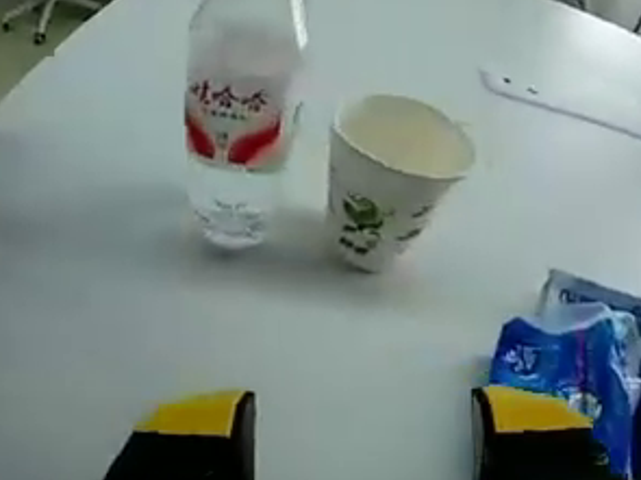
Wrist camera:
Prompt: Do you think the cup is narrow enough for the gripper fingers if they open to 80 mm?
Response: Yes

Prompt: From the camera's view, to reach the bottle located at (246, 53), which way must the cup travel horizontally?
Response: left

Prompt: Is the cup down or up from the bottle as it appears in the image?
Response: down

